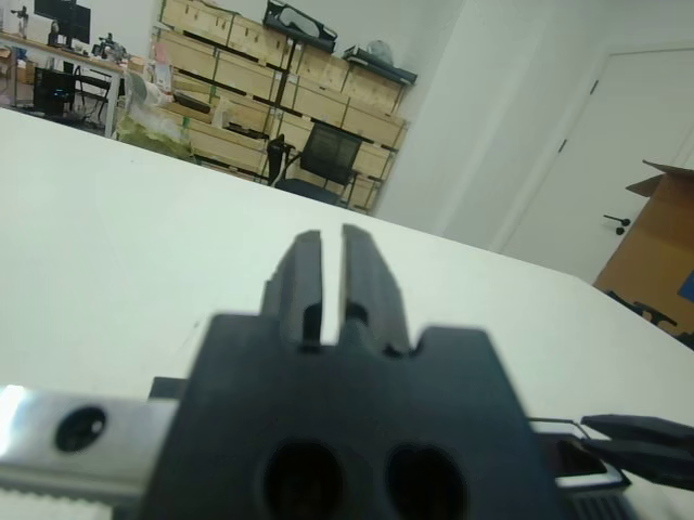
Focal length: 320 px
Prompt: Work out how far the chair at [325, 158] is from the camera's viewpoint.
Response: Maybe 2.570 meters.

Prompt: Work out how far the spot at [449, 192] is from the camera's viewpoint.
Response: Maybe 2.690 meters.

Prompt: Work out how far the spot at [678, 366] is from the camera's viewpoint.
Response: Maybe 0.476 meters.

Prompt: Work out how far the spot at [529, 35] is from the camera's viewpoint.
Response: Maybe 2.325 meters.

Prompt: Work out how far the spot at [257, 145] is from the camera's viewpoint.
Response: Maybe 2.860 meters.

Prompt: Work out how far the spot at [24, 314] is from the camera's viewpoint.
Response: Maybe 0.183 meters.

